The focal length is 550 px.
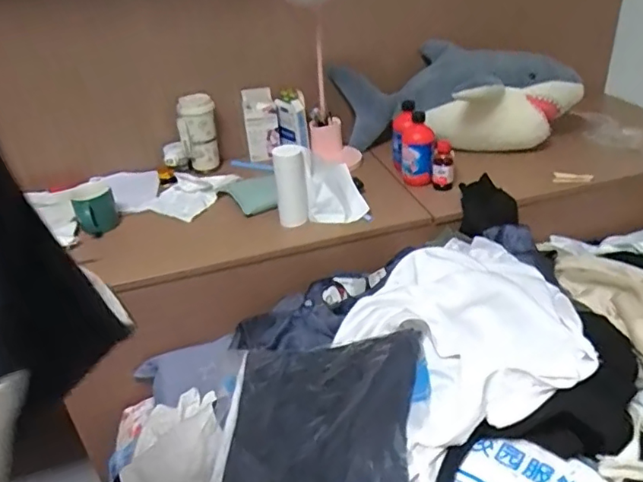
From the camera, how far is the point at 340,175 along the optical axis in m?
1.133

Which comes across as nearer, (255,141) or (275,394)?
(275,394)

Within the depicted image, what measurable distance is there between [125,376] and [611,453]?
86.8cm

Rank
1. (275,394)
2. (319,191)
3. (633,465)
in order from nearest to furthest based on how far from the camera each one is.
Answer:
(633,465), (275,394), (319,191)

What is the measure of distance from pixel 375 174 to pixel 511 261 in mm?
471

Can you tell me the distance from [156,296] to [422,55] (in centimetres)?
97.1

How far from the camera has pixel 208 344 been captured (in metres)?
1.087

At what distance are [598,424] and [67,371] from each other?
22.79 inches

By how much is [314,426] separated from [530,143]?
3.098 ft

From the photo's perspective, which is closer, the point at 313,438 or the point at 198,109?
the point at 313,438

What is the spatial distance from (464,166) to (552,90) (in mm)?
260

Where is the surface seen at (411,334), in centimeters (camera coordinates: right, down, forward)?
(13.5, 14.0, 82.5)

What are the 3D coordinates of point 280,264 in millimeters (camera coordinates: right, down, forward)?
(-81, 47, 1079)

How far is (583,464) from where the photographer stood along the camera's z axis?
63.6 centimetres

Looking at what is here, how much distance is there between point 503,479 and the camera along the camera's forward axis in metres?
0.636

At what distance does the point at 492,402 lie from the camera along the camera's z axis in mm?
695

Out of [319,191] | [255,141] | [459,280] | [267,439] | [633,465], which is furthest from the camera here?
[255,141]

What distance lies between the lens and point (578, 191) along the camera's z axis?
1218 mm

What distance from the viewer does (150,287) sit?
3.362ft

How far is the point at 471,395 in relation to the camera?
689 mm

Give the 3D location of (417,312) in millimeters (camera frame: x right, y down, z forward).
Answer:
(151, 112, 866)

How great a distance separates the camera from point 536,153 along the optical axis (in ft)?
4.505

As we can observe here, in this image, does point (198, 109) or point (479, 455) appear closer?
point (479, 455)
